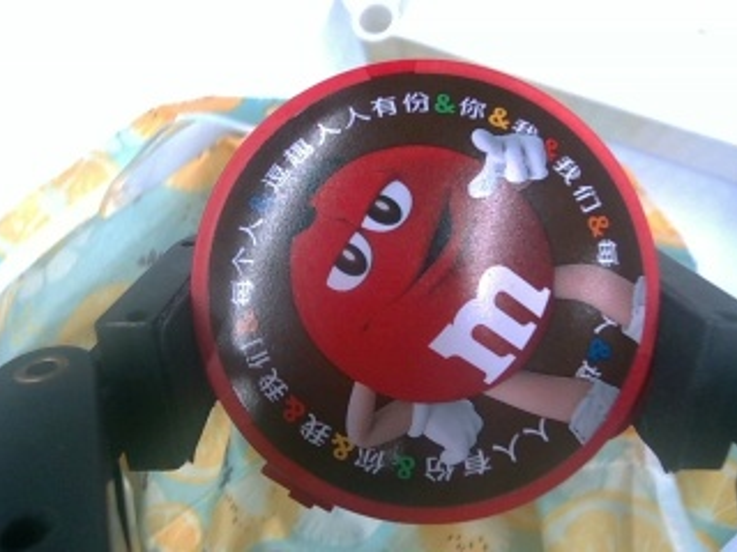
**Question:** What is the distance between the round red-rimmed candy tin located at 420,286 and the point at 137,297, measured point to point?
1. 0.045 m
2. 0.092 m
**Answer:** 1.

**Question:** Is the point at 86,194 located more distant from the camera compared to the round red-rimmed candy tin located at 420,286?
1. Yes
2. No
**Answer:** 1.

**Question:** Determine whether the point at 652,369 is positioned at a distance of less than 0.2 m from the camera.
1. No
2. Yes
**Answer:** 2.

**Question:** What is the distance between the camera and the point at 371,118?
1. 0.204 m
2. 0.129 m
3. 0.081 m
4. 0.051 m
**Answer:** 3.

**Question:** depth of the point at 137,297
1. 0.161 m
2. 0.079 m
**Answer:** 2.

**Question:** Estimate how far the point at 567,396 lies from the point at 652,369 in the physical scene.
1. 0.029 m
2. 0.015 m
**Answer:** 2.

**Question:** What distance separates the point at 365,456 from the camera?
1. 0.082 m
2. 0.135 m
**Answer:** 1.

